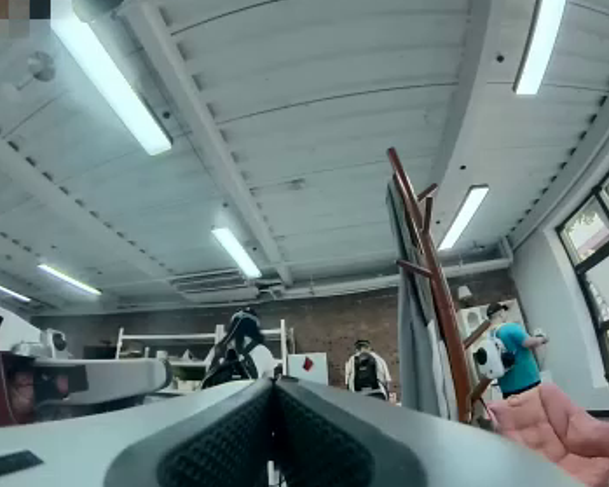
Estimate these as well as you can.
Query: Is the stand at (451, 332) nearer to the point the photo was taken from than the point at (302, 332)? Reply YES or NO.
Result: YES
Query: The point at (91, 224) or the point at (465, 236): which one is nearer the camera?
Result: the point at (91, 224)
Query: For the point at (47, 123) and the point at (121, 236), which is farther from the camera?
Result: the point at (121, 236)
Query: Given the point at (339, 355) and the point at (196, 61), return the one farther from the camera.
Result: the point at (339, 355)
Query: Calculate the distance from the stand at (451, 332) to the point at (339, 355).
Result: approx. 11.9 feet
